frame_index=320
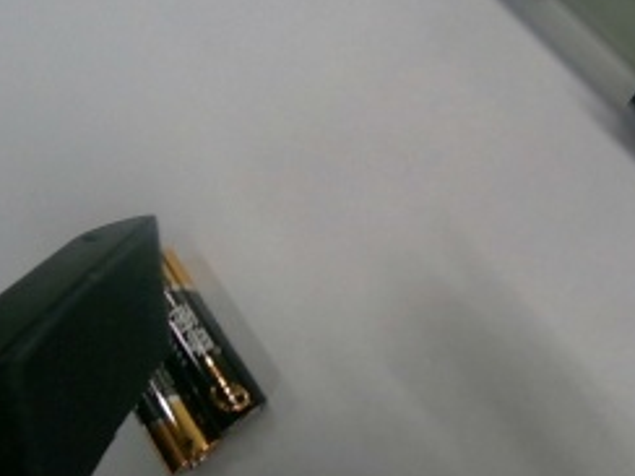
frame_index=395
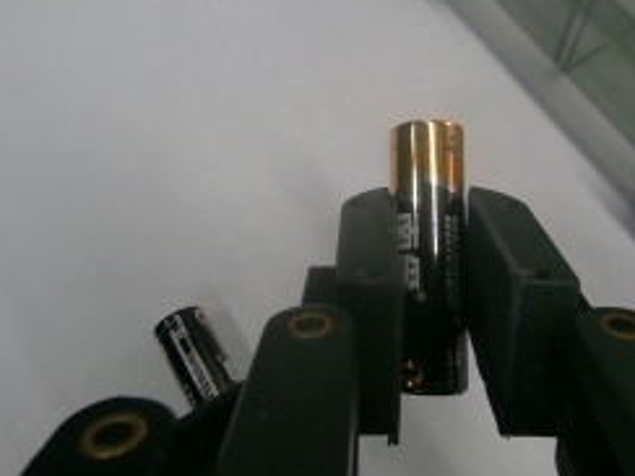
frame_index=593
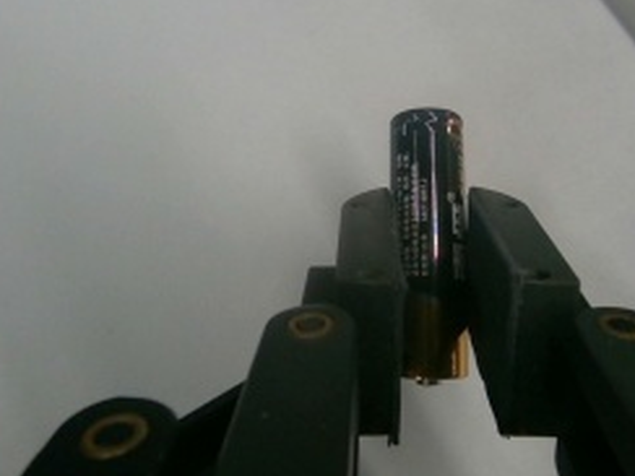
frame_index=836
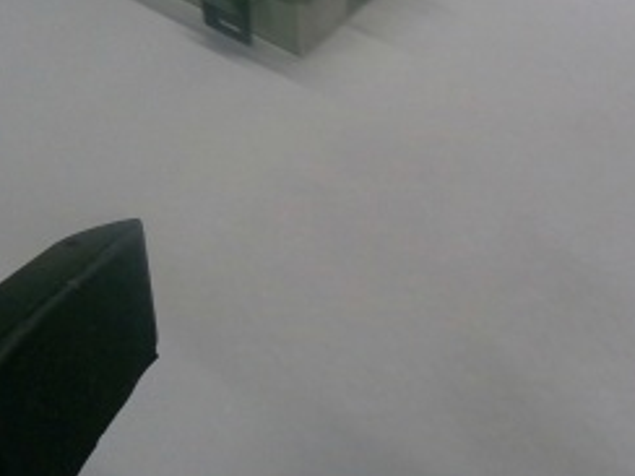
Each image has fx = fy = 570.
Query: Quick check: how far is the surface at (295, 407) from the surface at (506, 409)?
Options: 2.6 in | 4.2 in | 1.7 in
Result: 2.6 in
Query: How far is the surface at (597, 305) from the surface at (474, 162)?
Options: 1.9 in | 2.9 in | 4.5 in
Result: 2.9 in
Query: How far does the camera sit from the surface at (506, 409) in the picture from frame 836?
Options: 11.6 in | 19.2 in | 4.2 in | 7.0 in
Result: 7.0 in
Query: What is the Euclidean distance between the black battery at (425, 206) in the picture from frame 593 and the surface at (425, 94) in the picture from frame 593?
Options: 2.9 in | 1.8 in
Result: 2.9 in
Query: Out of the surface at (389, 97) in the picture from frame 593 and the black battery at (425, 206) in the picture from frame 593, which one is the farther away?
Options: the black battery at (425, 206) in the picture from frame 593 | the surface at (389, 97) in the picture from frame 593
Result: the surface at (389, 97) in the picture from frame 593
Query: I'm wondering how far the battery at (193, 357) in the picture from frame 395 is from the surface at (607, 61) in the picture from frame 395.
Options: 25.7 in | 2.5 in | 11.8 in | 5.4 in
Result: 5.4 in
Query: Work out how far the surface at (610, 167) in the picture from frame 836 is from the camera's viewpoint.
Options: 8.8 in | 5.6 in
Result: 8.8 in
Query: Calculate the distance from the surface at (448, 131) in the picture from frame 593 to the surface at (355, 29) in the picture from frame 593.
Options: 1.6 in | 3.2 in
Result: 3.2 in
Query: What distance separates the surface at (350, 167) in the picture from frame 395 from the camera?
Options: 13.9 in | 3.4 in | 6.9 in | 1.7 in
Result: 6.9 in
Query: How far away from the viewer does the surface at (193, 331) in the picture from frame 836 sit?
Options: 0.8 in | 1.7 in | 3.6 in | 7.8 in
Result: 7.8 in
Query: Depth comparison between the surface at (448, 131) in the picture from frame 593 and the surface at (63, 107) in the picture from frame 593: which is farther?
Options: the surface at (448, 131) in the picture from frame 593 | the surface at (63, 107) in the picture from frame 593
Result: the surface at (63, 107) in the picture from frame 593
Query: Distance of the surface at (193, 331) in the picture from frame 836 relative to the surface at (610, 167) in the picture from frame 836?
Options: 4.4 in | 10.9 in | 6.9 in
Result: 6.9 in
